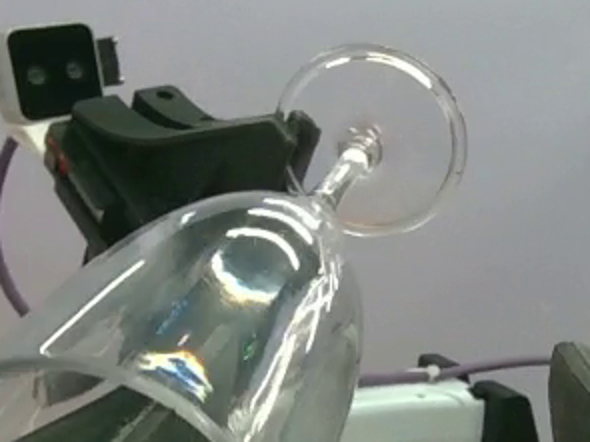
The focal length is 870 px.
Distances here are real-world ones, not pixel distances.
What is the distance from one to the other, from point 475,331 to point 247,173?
61.0 centimetres

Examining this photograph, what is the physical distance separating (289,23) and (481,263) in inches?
12.14

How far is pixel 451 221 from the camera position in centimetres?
87.2

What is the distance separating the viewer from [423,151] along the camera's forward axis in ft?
1.034

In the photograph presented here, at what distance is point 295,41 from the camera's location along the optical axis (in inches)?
33.71

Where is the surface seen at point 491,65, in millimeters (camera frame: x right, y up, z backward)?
(200, 158, -862)

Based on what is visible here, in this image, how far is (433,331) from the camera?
0.879 meters

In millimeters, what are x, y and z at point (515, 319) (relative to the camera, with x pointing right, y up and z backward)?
(231, -103, -883)

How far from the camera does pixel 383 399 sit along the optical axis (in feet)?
1.677

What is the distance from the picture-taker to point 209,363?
13.0 centimetres

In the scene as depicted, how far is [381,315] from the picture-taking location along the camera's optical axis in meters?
0.878

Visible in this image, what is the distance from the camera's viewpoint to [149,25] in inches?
33.51

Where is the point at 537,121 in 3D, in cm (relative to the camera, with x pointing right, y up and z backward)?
(25.0, 10.3, -86.8)

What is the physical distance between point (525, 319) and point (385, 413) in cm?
42.2

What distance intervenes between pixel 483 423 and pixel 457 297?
34.9 cm

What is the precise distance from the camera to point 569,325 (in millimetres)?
885
